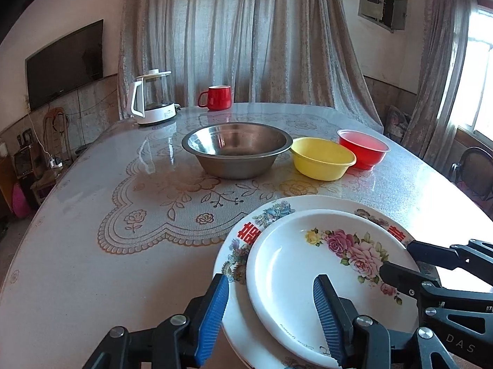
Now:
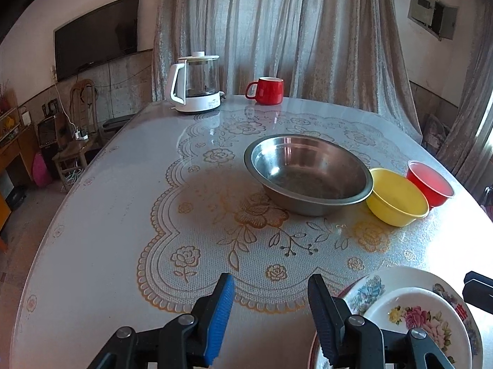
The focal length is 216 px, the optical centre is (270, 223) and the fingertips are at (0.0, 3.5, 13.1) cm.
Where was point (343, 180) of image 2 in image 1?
[268, 148]
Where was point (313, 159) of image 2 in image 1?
[243, 140]
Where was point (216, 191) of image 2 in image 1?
[164, 173]
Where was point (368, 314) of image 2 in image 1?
[271, 227]
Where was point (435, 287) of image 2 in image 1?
[357, 212]
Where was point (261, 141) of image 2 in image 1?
[197, 130]
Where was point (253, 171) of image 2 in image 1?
[186, 148]
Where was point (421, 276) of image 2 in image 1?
[338, 202]
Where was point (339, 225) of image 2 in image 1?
[266, 183]
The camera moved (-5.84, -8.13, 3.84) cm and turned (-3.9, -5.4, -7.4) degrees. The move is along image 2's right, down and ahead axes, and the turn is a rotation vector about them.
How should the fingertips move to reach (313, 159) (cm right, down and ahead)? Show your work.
Same point in image 1: (243, 140)
Lens distortion: too large to triangulate
Depth by eye ≈ 33.9 cm
Right of the camera ≈ 7.1 cm
Down from the camera ≈ -10.5 cm
Offset = (right, down, depth) - fingertips = (7.1, -10.5, 33.9) - (0.0, 3.5, 13.1) = (7.1, -14.0, 20.8) cm
Would the fingertips close on that exact spot? no
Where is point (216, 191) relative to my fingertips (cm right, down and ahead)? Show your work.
Same point in image 1: (164, 173)
Lens distortion: too large to triangulate
Depth by eye ≈ 29.3 cm
Right of the camera ≈ -7.5 cm
Down from the camera ≈ -4.4 cm
Offset = (right, down, depth) - fingertips = (-7.5, -4.4, 29.3) - (0.0, 3.5, 13.1) = (-7.5, -7.9, 16.2) cm
Would the fingertips close on that exact spot? no
